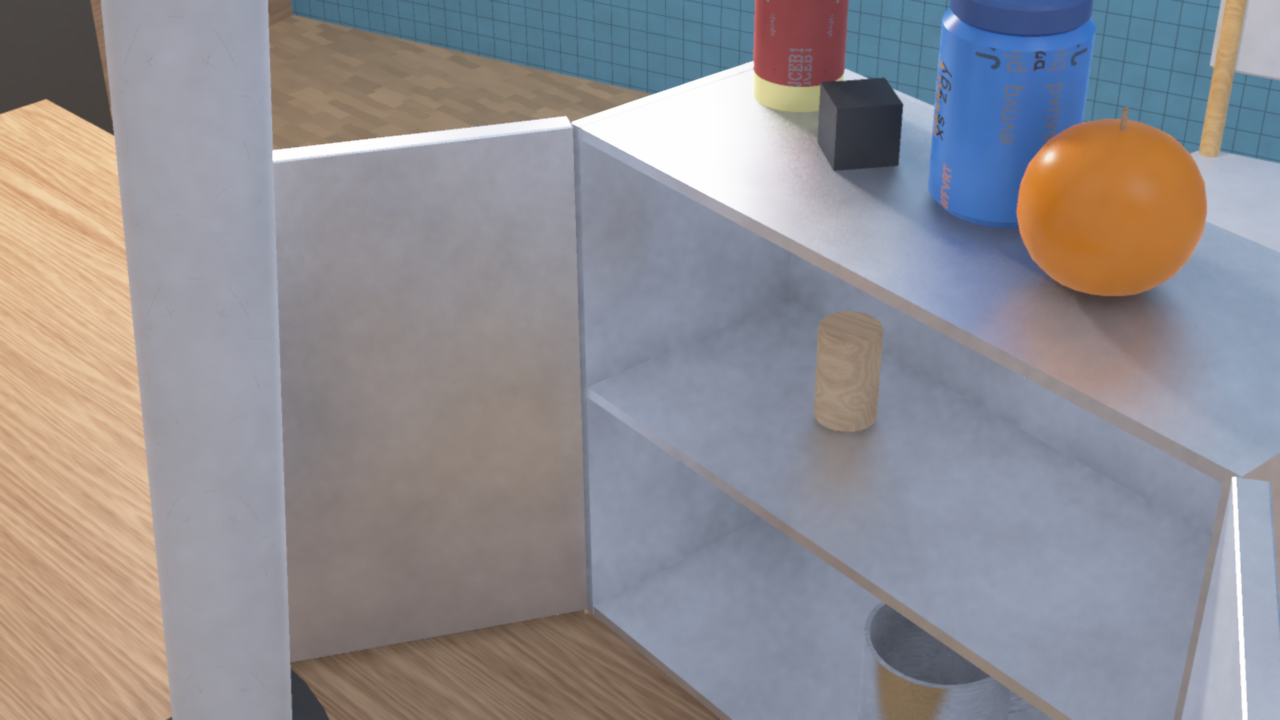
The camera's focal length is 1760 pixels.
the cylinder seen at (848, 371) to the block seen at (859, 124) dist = 152 millimetres
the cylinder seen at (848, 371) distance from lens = 980 millimetres
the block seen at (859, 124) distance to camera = 896 millimetres
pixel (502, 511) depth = 1080 millimetres
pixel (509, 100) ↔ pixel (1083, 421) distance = 2960 millimetres
